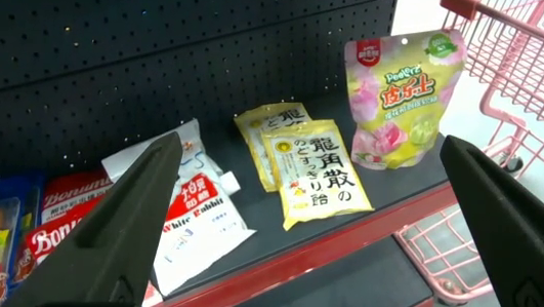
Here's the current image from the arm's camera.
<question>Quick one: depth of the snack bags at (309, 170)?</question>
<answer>That's 51.0 cm.</answer>
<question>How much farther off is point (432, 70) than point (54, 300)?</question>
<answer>39.3 cm more distance.</answer>
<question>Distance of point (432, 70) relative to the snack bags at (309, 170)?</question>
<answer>approx 22.5 cm</answer>
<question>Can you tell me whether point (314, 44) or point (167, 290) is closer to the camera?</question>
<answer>Point (167, 290) is closer.</answer>
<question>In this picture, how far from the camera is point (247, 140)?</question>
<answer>Approximately 58.9 cm.</answer>
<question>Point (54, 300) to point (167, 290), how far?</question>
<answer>Straight line: 39.4 cm.</answer>
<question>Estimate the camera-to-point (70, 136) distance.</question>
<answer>54.0 cm.</answer>
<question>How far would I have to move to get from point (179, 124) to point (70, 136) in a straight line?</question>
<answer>Just about 16.8 cm.</answer>
